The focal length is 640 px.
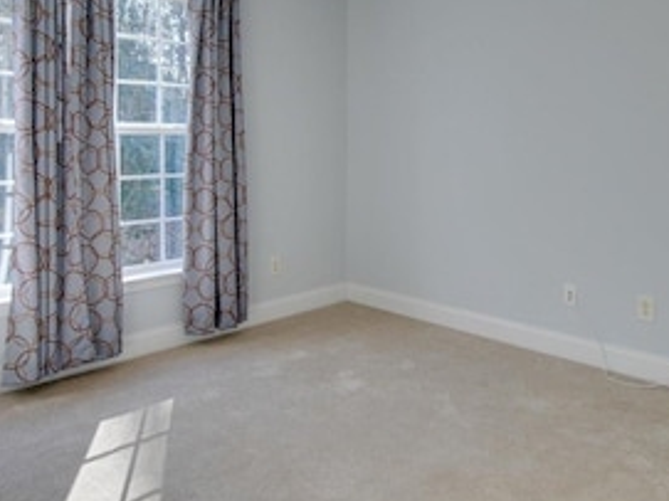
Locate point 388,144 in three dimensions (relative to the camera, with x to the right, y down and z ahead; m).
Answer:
(0.41, -0.79, 4.52)

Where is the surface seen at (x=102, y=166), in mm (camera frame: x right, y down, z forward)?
(-1217, -480, 3514)

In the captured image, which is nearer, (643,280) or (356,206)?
(643,280)

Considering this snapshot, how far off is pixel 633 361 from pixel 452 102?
1.87 metres

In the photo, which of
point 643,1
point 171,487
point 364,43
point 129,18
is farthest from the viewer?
point 364,43

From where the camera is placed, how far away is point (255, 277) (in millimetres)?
4460

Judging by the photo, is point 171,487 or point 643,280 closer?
point 171,487

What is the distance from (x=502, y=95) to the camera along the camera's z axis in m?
3.76

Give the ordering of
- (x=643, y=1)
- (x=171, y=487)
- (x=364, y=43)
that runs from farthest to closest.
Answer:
(x=364, y=43)
(x=643, y=1)
(x=171, y=487)

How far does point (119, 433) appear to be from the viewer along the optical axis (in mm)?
2970

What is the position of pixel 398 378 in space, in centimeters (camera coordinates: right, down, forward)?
(36, 63, 345)

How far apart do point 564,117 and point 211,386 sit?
2.39 m

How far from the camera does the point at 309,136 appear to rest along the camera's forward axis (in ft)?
15.1

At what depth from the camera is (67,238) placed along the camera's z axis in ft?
11.4

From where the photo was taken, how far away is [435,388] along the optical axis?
10.9 ft

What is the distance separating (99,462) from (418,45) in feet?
9.91

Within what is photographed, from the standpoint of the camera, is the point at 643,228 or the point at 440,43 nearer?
the point at 643,228

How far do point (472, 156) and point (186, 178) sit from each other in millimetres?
1788

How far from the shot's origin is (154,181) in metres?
4.00

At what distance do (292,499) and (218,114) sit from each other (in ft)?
7.75

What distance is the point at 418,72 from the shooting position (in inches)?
166

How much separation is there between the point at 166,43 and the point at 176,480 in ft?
8.33

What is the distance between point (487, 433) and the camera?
2840mm
